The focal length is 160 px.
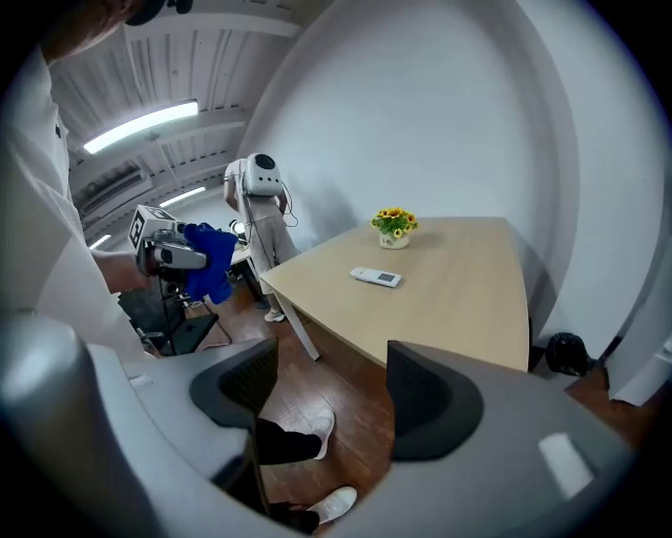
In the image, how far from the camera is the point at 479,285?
11.05 inches

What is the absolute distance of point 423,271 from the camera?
0.410 metres

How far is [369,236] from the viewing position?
2.812ft

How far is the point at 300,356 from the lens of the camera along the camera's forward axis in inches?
41.21

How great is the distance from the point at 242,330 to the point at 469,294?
6.147ft

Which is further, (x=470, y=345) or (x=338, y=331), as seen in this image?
(x=338, y=331)

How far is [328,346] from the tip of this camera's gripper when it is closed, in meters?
1.108

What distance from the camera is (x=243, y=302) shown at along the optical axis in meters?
2.061

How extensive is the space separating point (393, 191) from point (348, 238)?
0.462 meters

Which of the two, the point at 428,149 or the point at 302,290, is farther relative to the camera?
the point at 428,149

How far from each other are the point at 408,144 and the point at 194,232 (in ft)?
3.618

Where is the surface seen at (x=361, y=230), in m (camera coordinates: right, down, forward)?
(0.171, -0.229, 1.022)

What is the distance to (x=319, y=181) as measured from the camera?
56.10 inches

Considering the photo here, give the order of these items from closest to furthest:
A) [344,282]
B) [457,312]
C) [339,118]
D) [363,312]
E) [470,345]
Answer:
[470,345]
[457,312]
[363,312]
[344,282]
[339,118]

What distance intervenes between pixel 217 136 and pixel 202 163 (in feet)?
3.101

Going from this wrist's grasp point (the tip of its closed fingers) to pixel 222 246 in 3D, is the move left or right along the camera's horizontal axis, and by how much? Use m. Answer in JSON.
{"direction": "left", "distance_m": 0.156}

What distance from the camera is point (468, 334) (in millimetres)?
195

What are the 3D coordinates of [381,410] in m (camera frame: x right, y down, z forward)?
(0.228, 0.720, 0.608)

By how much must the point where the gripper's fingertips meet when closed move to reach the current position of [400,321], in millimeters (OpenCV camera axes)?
(130, 53, 173)

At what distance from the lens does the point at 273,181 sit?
99.0 centimetres

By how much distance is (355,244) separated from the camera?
2.632 feet

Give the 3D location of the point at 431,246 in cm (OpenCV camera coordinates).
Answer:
(35.1, -7.0, 53.1)

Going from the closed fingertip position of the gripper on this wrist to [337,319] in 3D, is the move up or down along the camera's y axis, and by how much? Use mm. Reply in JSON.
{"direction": "down", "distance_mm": 68}

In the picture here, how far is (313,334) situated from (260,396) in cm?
126.3

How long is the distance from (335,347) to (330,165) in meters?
1.474

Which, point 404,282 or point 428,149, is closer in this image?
point 404,282

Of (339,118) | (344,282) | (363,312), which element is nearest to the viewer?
(363,312)
